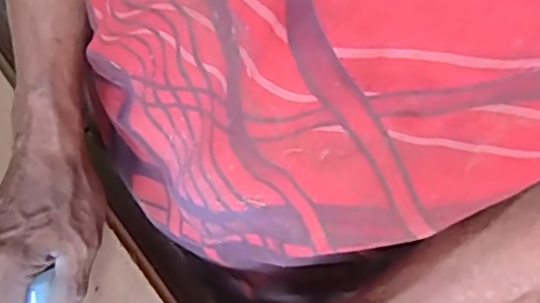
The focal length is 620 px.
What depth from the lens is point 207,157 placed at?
36.0 cm

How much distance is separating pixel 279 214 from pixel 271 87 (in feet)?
0.45

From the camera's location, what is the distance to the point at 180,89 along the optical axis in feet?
1.18

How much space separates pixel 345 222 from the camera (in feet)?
1.24

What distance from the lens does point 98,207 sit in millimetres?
409

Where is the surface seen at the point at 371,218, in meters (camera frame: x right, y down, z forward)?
(0.057, 0.039, 0.366)

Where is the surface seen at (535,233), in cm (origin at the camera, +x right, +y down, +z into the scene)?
(13.4, 4.2, 33.8)

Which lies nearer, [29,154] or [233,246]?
[29,154]

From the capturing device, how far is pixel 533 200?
1.120 feet

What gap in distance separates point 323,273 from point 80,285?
0.614 ft

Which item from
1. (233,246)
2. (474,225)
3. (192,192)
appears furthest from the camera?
(233,246)

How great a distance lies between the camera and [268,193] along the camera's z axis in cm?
36.8

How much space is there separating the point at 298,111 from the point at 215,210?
0.495ft

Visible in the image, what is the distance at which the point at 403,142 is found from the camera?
294 mm

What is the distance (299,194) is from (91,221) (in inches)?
5.59

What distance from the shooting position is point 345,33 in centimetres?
22.9

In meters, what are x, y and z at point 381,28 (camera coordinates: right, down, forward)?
(0.038, -0.042, 0.223)

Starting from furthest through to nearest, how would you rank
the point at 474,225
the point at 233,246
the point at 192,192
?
1. the point at 233,246
2. the point at 192,192
3. the point at 474,225

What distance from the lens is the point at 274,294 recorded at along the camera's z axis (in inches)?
20.37

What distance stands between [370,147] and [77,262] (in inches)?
8.28

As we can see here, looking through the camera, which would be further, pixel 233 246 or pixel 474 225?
pixel 233 246
